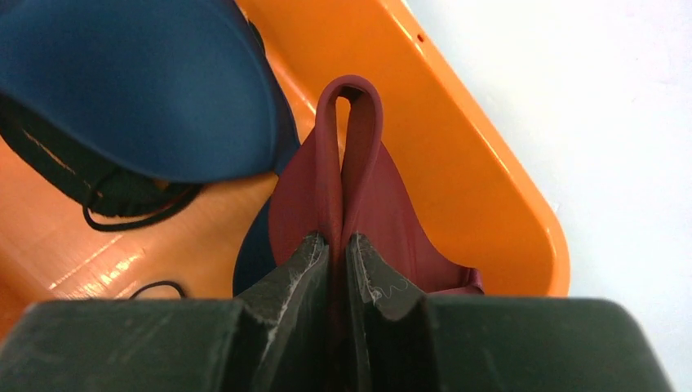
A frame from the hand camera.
camera-nearest of the surface at (261,65) and the surface at (365,247) ... The surface at (365,247)
camera-nearest of the surface at (288,236) and the surface at (32,191) ... The surface at (288,236)
camera-nearest of the surface at (161,47) and the surface at (600,163) ... The surface at (161,47)
distance from the surface at (32,191) to the surface at (415,139) ... 23.8 cm
the surface at (415,139) camera distance ... 24.7 cm
the surface at (365,247) / the surface at (288,236) distance ... 3.9 cm
